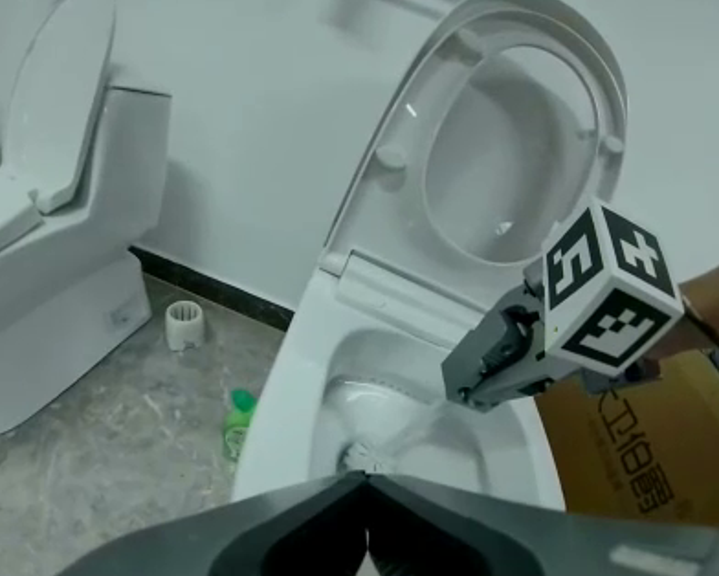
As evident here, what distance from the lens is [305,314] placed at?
323mm

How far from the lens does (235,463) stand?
48.2 cm

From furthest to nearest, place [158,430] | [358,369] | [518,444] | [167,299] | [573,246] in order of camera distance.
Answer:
[167,299]
[158,430]
[358,369]
[518,444]
[573,246]

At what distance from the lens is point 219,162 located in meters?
0.69

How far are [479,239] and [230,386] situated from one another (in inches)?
26.02

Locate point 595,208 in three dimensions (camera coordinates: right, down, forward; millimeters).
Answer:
(145, -55, 143)

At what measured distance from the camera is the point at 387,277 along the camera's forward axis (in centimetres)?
41.1

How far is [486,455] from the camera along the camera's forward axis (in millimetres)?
327

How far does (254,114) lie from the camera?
628 mm

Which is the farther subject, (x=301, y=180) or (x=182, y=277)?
(x=182, y=277)

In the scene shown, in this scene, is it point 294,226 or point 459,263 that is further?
point 294,226

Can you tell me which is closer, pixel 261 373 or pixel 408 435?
pixel 408 435

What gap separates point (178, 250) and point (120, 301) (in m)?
0.27

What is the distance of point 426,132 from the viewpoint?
34.3 centimetres

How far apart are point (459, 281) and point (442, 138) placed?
21.3 cm

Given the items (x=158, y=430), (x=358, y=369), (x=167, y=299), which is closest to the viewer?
(x=358, y=369)

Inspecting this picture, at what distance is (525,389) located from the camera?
0.20 metres

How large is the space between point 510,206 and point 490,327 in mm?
276

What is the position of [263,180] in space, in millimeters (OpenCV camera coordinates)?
(-248, -286, 699)

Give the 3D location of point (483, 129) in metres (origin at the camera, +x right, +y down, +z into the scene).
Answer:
(0.186, -0.248, 0.389)

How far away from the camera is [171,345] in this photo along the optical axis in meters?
0.67

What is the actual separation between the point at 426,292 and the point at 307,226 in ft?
1.42
